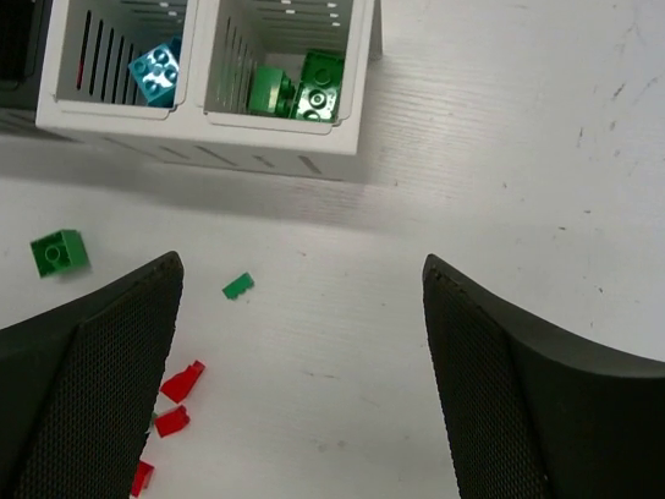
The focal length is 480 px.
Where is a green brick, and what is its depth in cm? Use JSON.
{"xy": [58, 253], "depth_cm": 39.7}
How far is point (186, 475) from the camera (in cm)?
38.7
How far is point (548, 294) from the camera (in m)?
0.35
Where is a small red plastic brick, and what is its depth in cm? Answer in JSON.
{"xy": [177, 388], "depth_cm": 37.7}
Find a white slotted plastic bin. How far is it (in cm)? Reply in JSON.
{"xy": [242, 12], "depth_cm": 29.9}
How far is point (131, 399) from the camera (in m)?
0.11
